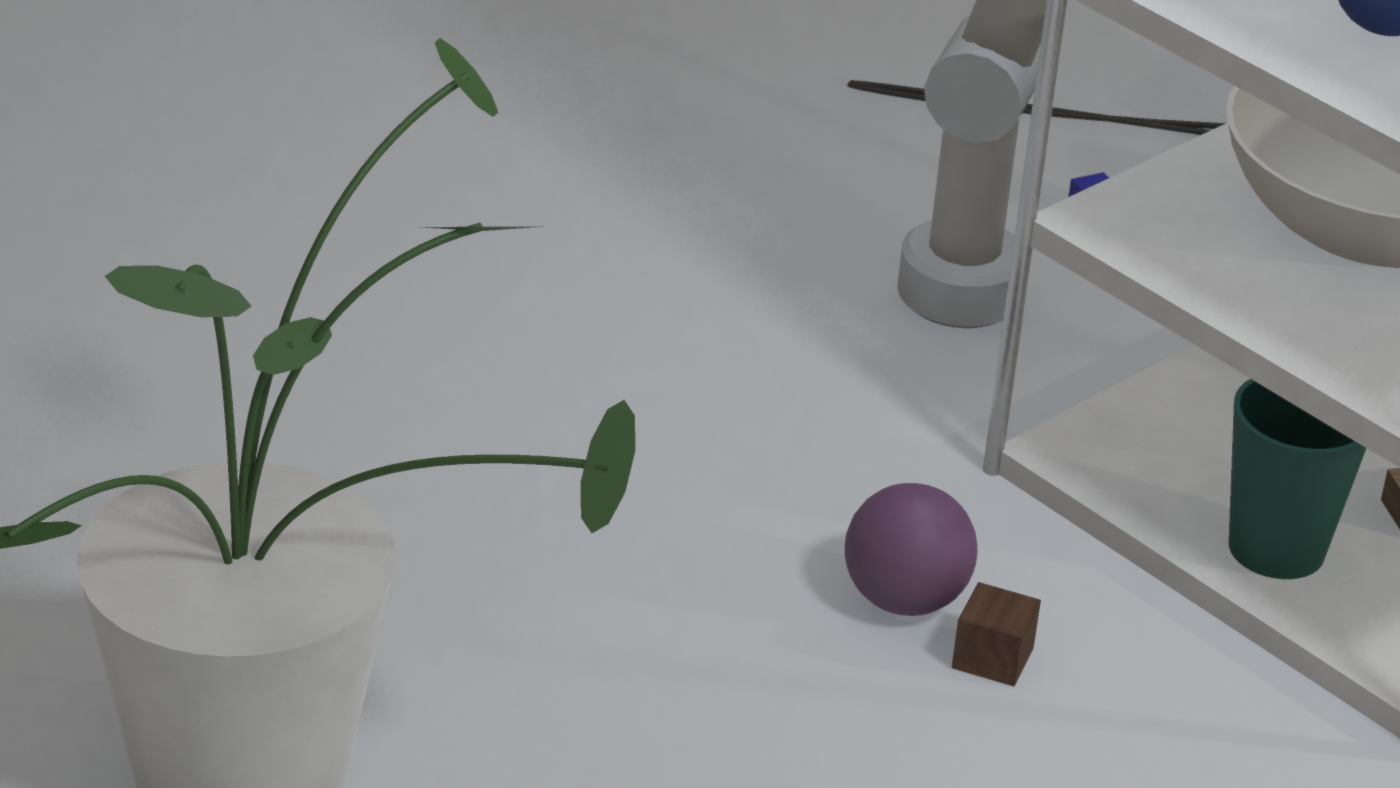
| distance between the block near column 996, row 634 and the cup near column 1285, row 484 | 0.17 metres |
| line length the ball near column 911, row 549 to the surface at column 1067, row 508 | 0.15 metres |
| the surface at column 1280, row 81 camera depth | 1.58 metres |
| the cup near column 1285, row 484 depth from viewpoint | 1.71 metres |
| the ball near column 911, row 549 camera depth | 1.69 metres |
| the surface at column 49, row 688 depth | 1.65 metres |
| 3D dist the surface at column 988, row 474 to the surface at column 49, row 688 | 0.51 metres |
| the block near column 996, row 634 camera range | 1.68 metres |
